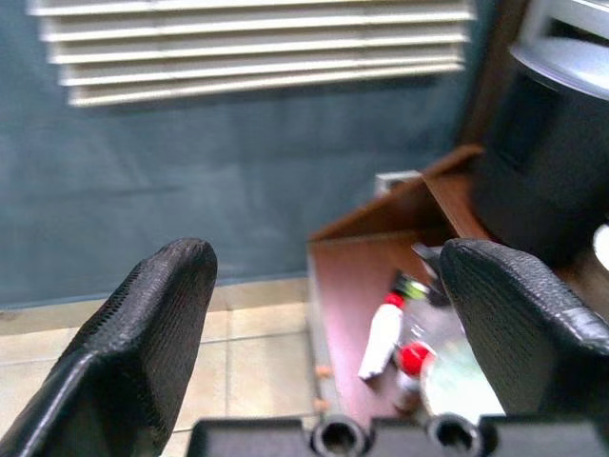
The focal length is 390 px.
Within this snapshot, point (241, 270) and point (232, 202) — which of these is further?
point (241, 270)

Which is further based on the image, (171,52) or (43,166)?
(43,166)

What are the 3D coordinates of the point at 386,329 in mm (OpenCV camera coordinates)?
(94, 122, 445)

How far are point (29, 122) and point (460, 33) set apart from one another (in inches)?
25.00

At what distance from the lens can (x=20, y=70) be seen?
0.519 m

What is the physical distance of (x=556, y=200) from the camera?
39.6 cm

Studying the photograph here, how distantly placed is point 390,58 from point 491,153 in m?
0.195

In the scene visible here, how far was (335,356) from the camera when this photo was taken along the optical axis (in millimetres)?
482

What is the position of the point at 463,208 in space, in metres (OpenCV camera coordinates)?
(0.212, -0.020, 0.514)

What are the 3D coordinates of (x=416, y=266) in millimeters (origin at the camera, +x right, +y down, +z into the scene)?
(163, 62, 566)

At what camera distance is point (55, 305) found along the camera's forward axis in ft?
2.809

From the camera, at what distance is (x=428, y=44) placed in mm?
534

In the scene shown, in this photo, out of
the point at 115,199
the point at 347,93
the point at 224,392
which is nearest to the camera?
the point at 347,93

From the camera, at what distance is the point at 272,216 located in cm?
77.9

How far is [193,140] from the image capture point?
0.624 m

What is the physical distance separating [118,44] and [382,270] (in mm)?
462

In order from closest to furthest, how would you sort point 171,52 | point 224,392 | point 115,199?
point 171,52
point 115,199
point 224,392

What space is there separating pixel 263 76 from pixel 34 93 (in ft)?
1.065

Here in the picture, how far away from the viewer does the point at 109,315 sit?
2.50 inches

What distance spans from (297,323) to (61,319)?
1.779ft

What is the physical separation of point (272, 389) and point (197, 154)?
0.507 m

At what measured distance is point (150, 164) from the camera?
64.7 centimetres
